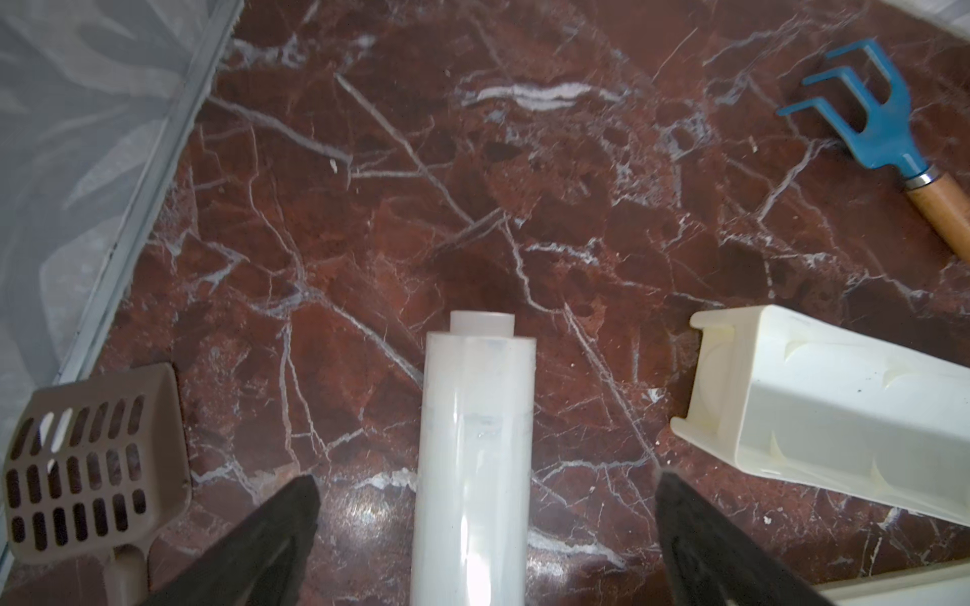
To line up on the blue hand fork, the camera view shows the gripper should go up.
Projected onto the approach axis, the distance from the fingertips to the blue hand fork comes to 21.6 centimetres.
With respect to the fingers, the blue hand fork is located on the right.
